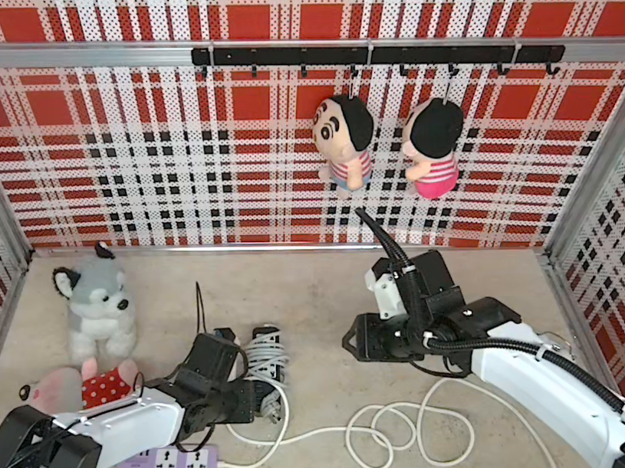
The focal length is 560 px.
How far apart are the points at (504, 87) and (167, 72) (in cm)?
58.9
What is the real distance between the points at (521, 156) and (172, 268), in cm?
74.2
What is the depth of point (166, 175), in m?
1.143
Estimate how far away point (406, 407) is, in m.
0.984
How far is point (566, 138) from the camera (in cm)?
106.7
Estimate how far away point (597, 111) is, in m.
1.023
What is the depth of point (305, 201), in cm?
121.2
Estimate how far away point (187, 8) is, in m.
0.880
